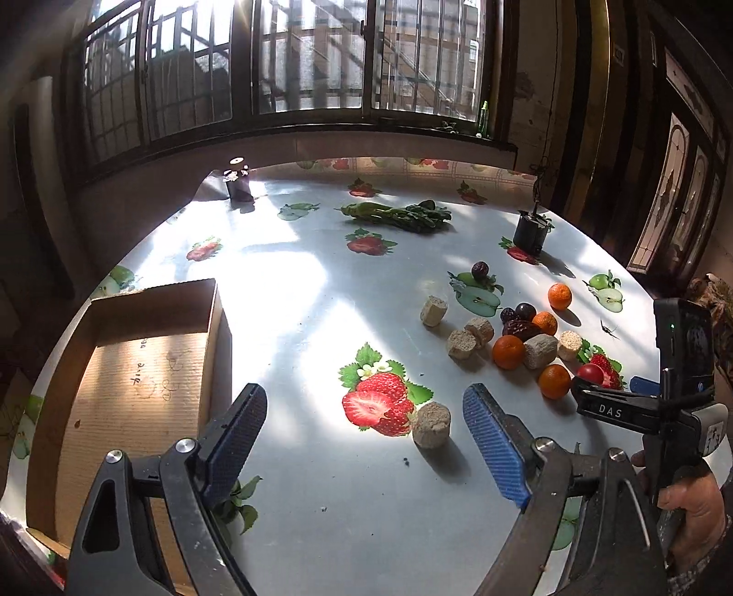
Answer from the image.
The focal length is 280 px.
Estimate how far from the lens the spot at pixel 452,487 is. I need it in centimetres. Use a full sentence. The depth of the spot at pixel 452,487 is 16.1 centimetres.
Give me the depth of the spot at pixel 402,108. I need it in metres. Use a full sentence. The spot at pixel 402,108 has a depth from the camera of 1.102 metres.
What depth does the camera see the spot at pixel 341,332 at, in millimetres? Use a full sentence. The spot at pixel 341,332 is at a depth of 271 millimetres.
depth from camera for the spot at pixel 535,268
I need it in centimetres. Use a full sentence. Along the camera's viewing axis, the spot at pixel 535,268 is 38.6 centimetres out.
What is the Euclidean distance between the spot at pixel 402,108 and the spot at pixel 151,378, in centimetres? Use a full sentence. Measured point to point, the spot at pixel 402,108 and the spot at pixel 151,378 are 142.1 centimetres apart.
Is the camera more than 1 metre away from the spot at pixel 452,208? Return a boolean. false
